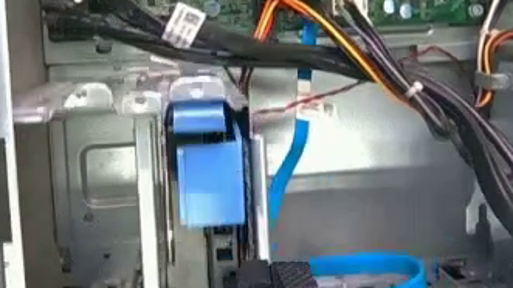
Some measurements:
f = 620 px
> Tell me if the blue bracket @ x=210, y=141 would slide into a 0.009 m opening without touching the sides.
A: No B: Yes
A
> Camera distance of the blue bracket @ x=210, y=141?
A: 0.201 m B: 0.395 m
A
> Give the true size of the blue bracket @ x=210, y=141 along its longest axis.
A: 0.041 m B: 0.171 m C: 0.083 m
A
